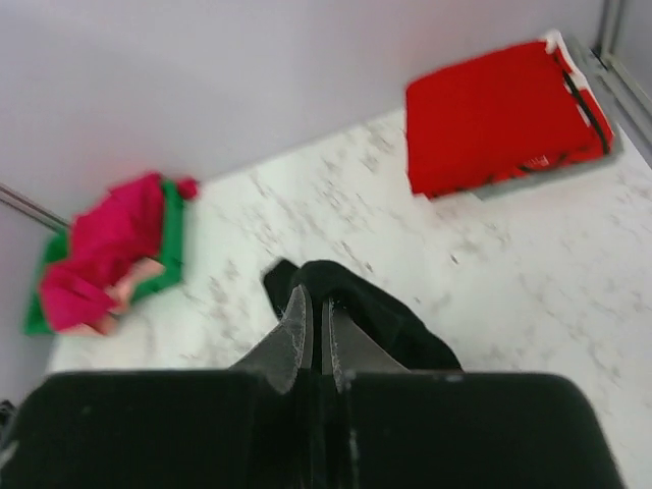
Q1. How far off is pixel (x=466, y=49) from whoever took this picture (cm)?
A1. Roughly 66.8 cm.

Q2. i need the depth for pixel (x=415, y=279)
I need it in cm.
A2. Roughly 58.5 cm.

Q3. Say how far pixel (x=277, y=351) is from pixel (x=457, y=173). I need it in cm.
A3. Roughly 53.1 cm.

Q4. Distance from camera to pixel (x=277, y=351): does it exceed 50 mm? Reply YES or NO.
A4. YES.

